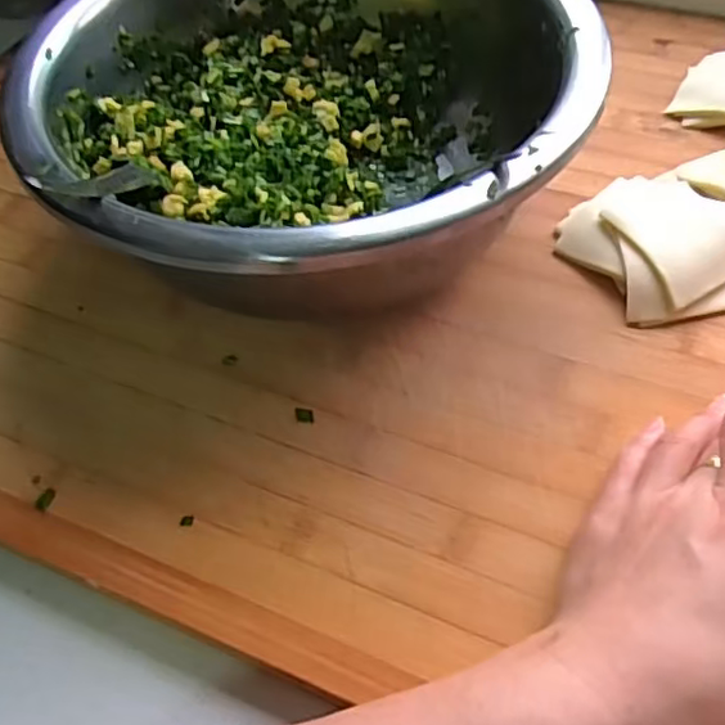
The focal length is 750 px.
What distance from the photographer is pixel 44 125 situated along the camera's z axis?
1.082ft

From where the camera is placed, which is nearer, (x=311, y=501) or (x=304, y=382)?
(x=311, y=501)

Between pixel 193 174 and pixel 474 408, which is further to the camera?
pixel 193 174

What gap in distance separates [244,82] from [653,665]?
34.8 cm

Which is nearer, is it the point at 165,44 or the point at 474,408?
the point at 474,408

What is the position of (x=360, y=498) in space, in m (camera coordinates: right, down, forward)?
(-0.001, 0.056, 0.308)

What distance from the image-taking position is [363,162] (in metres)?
0.411

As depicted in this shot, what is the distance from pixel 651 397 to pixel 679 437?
37 mm

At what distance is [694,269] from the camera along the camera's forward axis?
1.120 feet

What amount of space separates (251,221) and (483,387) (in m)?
0.126

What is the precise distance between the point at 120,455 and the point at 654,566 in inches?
8.72

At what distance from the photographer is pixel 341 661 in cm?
27.3

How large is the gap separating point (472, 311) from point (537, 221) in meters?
0.069

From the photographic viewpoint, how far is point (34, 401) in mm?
349

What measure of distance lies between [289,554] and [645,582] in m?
0.133

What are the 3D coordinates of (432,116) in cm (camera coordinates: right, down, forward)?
(4.1, -14.5, 44.2)

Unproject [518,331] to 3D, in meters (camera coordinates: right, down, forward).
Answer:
(0.073, -0.015, 0.351)

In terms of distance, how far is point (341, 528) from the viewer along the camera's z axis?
0.990 feet

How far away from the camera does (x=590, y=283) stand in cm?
36.4

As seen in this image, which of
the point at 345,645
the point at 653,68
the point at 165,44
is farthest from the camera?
the point at 653,68

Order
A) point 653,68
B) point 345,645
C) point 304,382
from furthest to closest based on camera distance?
point 653,68
point 304,382
point 345,645

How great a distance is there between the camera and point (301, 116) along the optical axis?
1.353 feet

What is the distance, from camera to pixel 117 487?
0.321 meters
